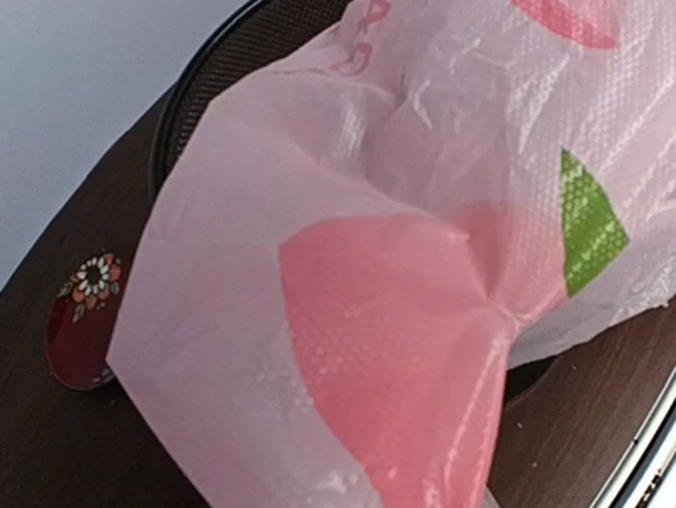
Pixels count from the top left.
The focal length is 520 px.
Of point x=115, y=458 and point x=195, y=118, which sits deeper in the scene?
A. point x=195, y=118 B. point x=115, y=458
B.
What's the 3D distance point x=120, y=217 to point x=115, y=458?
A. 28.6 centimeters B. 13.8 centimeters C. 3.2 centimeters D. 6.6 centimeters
A.
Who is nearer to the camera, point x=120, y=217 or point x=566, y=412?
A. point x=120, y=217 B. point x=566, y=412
B.
